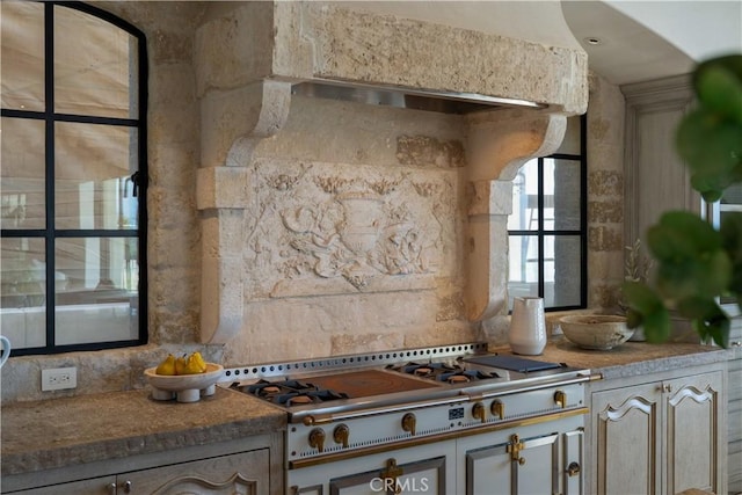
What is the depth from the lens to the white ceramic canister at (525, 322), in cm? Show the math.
Edge pixels: (527, 296), (527, 355)
Physical size across the line of sight ≈ 28.9 cm
Size in the image = 355 - 296 = 59 px
Focal length ≈ 760 px
Depth = focal length * physical size / size in the image = 760 * 28.9 / 59 = 372.3 cm
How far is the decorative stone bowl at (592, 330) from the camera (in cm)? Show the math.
Edge pixels: (562, 331), (634, 331)
Physical size across the line of sight ≈ 37.5 cm
Size in the image = 634 - 562 = 72 px
Depth = focal length * physical size / size in the image = 760 * 37.5 / 72 = 395.8 cm
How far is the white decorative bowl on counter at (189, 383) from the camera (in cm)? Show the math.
Edge pixels: (146, 379), (224, 372)
Physical size across the line of sight ≈ 28.2 cm
Size in the image = sqrt((224 - 146)^2 + (379 - 372)^2) = 78 px
Depth = focal length * physical size / size in the image = 760 * 28.2 / 78 = 274.8 cm
